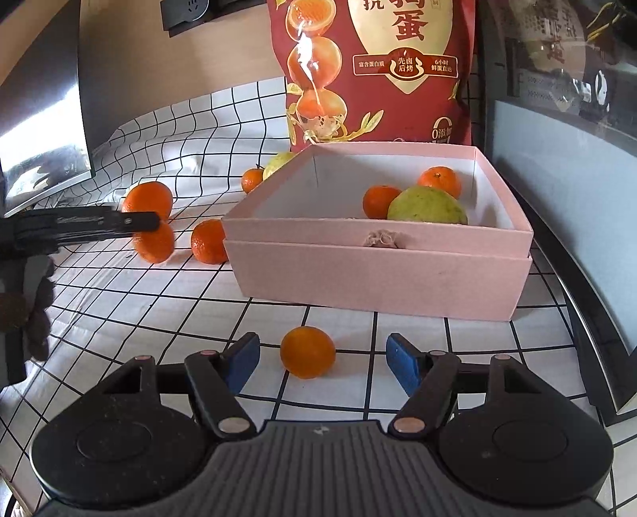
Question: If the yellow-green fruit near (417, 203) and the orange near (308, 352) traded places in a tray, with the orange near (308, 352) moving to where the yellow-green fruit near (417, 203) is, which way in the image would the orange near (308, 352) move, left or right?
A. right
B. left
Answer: A. right

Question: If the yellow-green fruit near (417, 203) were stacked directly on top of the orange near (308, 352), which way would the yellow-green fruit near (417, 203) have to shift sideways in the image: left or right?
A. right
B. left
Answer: B. left

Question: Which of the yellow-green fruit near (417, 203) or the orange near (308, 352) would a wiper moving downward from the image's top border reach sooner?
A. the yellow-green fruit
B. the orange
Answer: A. the yellow-green fruit

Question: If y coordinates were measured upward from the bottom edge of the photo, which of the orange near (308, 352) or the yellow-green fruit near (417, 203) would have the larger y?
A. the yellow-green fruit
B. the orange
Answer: A. the yellow-green fruit

